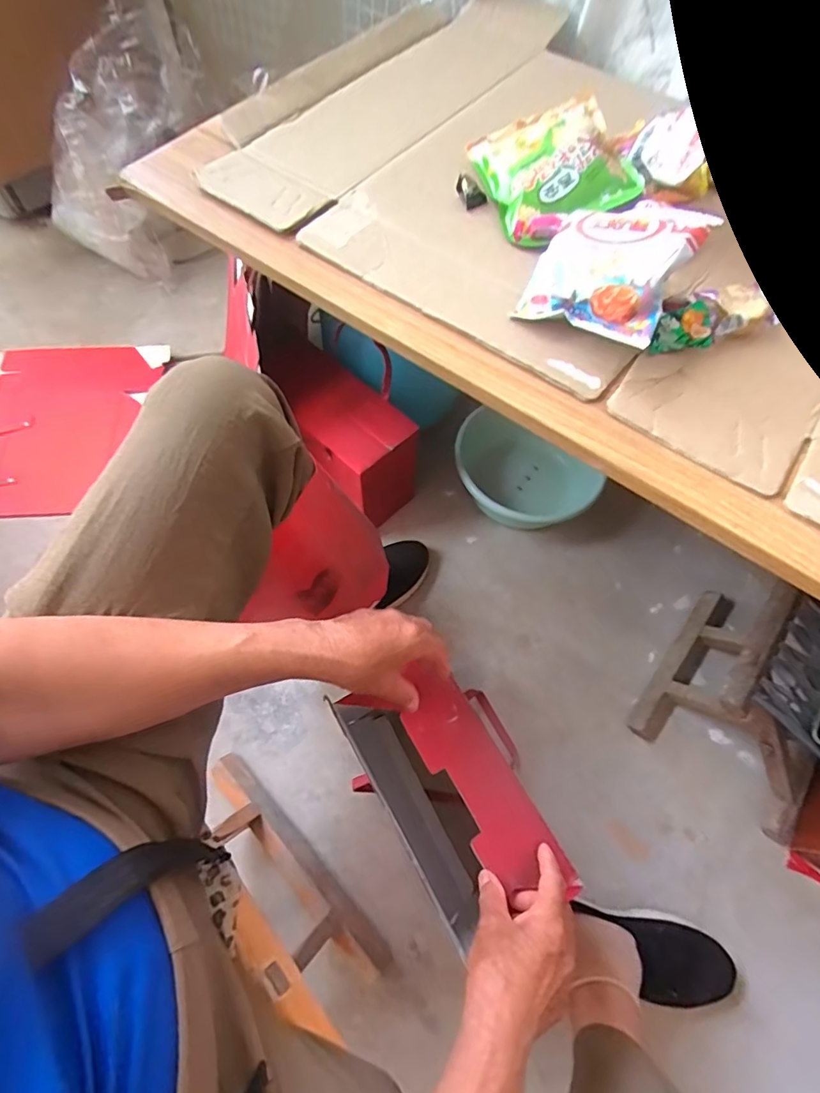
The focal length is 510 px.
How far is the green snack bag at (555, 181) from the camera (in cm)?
49.9
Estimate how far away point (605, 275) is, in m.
0.377
